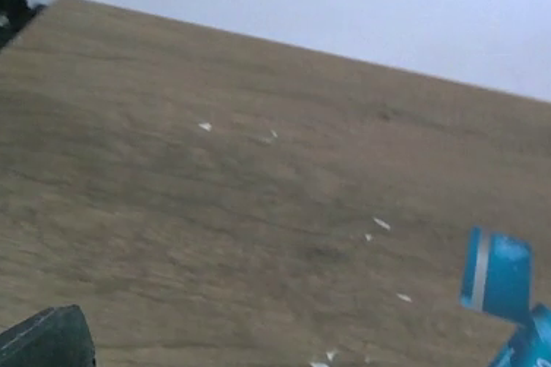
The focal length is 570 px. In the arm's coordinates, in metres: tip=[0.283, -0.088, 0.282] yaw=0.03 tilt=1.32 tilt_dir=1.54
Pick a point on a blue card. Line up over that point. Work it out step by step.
Blue card: pixel (541, 363)
Going straight down, the gripper lands: below the picture
Error right in the picture: about 0.193 m
Error up in the picture: about 0.157 m
Picture right, in the arm's axes = (cos(yaw), sin(yaw)) = (cos(0.03), sin(0.03)) = (1.000, 0.030)
Picture up, in the arm's axes = (-sin(yaw), cos(yaw)) = (-0.030, 1.000)
Move = error right * picture right + error up * picture up = 0.193 * (1.000, 0.030) + 0.157 * (-0.030, 1.000) = (0.188, 0.163) m
New position = tip + move = (0.283, -0.088) + (0.188, 0.163) = (0.471, 0.075) m
Distance to move = sqrt(0.188^2 + 0.163^2) = 0.249 m
Lined up before the move (within 0.02 m)? 0.249 >= 0.02, so no
